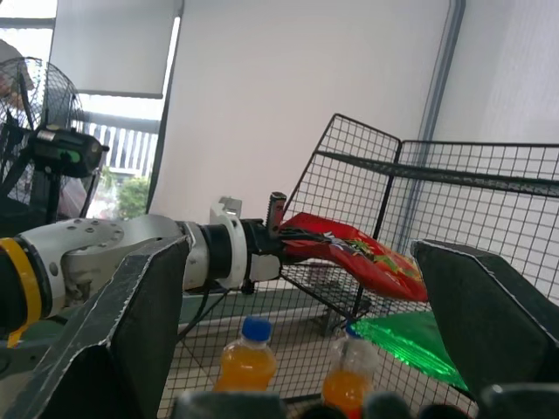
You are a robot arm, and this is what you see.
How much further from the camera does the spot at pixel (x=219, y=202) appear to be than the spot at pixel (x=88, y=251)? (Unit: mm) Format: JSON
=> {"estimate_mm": 99}
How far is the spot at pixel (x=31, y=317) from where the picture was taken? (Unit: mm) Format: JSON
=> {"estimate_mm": 216}
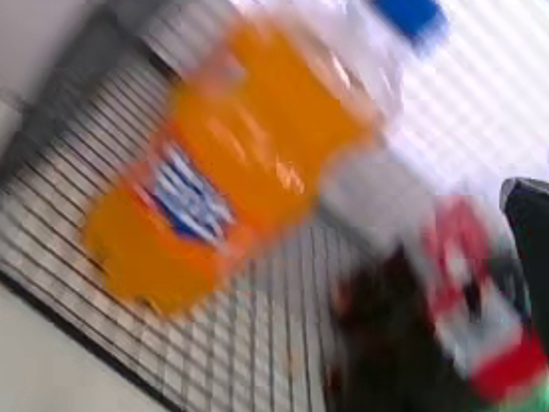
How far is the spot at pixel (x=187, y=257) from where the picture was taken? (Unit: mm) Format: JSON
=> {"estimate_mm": 292}
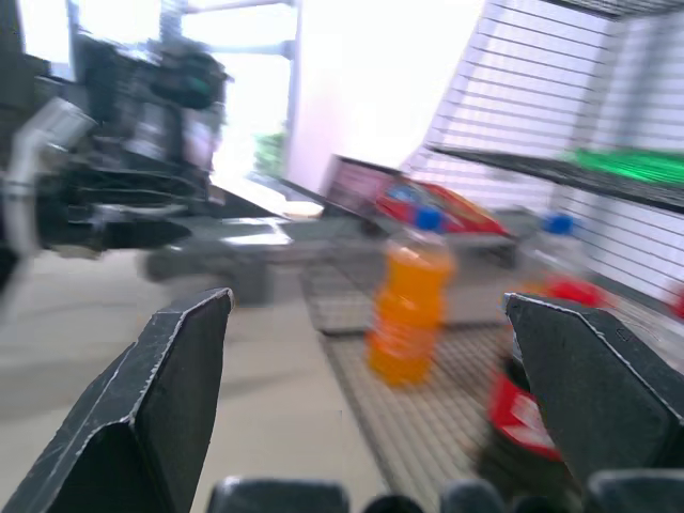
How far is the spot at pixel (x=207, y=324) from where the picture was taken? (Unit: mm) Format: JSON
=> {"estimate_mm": 87}
